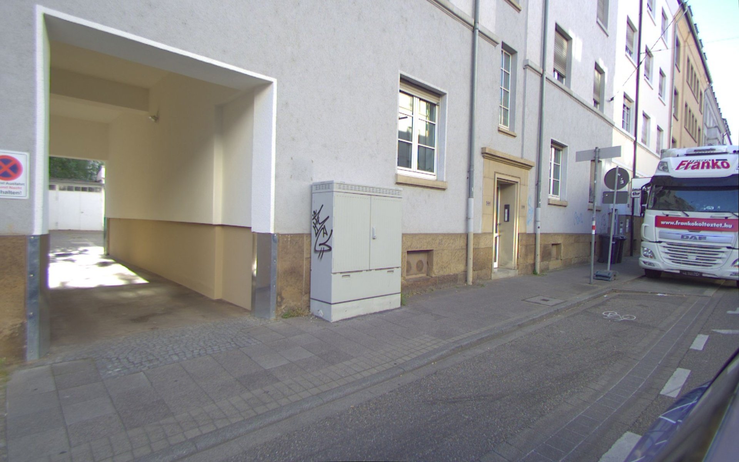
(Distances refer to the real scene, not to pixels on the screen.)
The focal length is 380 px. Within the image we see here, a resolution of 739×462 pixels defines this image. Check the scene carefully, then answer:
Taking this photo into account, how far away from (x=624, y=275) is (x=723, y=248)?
226cm

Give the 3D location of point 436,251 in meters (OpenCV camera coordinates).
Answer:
(1.43, 0.47, 7.57)

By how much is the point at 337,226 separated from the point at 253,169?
1.40 m

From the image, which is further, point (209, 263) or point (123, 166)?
point (123, 166)

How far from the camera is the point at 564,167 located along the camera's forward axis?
1249 cm

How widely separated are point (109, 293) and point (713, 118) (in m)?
54.3

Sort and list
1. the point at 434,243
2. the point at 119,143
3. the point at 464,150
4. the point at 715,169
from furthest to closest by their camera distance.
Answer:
the point at 119,143
the point at 715,169
the point at 464,150
the point at 434,243

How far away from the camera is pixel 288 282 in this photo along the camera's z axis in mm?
5262

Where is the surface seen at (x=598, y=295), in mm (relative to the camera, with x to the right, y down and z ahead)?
(4839, 1377, 7913)

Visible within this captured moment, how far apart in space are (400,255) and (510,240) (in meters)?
4.62

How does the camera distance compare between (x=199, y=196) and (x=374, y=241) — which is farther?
(x=199, y=196)

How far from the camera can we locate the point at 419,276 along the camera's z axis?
291 inches

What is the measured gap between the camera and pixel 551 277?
32.0ft

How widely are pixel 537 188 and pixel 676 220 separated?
3.70 m

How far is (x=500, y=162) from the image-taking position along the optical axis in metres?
9.25

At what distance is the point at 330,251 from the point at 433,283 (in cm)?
310

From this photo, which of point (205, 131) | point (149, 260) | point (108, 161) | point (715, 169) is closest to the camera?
point (205, 131)

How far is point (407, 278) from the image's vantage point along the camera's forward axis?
716 cm

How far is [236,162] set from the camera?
5835 mm

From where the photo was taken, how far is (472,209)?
8.25 m

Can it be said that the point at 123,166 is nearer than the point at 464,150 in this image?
No

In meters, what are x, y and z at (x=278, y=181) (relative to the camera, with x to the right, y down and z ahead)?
(-1.15, -0.58, 5.13)

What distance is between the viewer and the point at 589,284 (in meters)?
8.80
